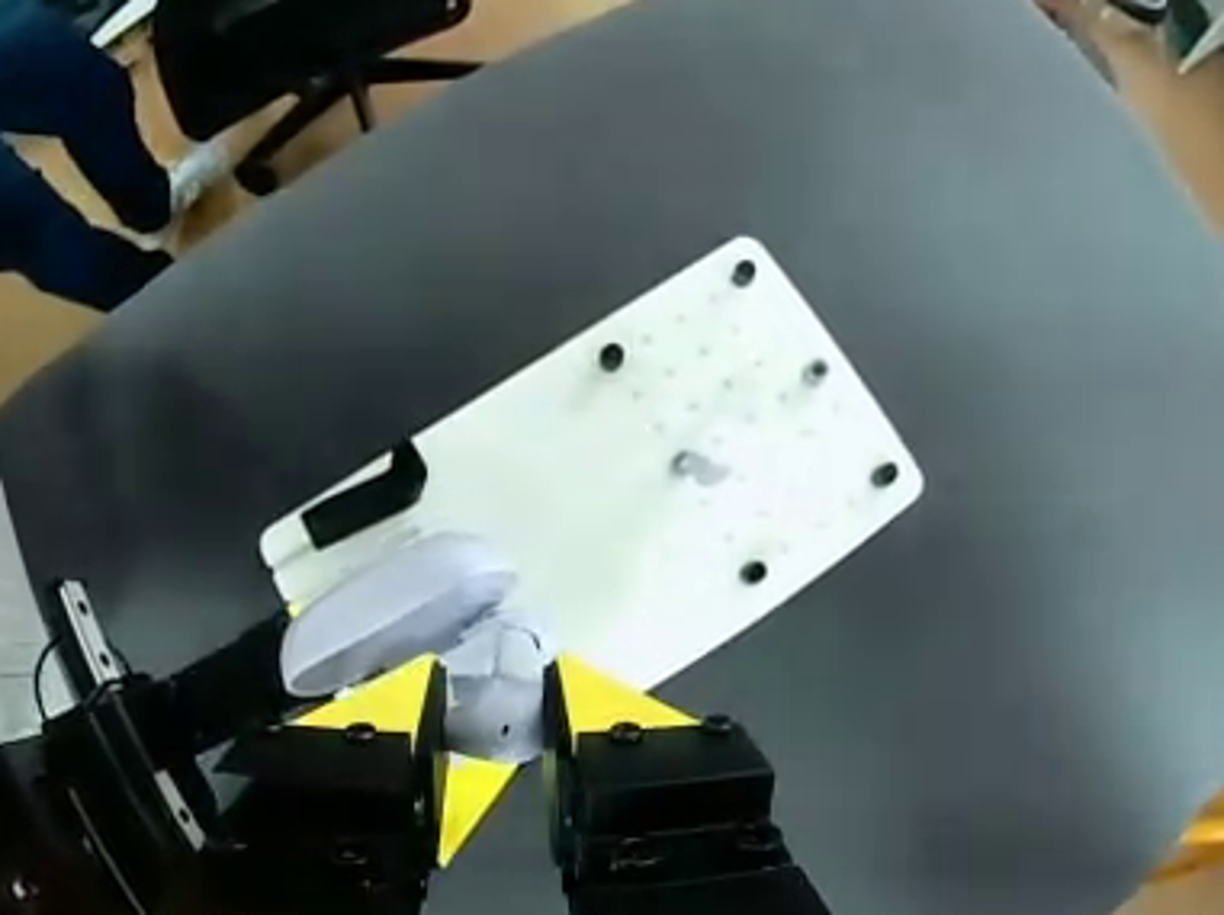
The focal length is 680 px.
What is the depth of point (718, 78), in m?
0.36
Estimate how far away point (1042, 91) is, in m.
0.33
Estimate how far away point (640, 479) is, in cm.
31.0
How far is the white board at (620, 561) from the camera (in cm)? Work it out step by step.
Actual size: about 16.1 cm
Edge pixels: (506, 379), (686, 667)
Size in the image = sqrt((686 - 506)^2 + (667 - 379)^2) = 340 px
Depth = focal length * actual size / size in the image = 680 * 16.1 / 340 = 32.2 cm
